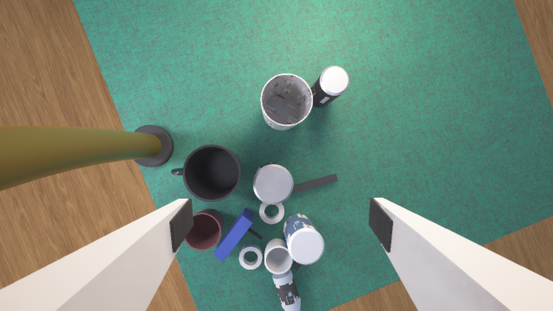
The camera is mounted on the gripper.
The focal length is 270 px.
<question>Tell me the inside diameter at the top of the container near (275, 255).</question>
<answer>~0.050m</answer>
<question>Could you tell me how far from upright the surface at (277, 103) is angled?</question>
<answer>~90 deg</answer>
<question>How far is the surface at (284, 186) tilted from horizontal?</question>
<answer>~0 deg</answer>
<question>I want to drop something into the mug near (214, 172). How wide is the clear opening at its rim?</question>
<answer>~0.091m</answer>
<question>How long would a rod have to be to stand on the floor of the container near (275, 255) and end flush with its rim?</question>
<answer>~0.055m</answer>
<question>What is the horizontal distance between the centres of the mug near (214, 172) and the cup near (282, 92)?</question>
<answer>~0.181m</answer>
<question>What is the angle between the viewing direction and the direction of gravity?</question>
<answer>~3 deg</answer>
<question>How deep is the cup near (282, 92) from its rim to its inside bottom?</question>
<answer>~0.130m</answer>
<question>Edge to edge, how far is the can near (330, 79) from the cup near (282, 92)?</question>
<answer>~0.020m</answer>
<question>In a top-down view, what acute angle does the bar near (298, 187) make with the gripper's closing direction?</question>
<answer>~15 deg</answer>
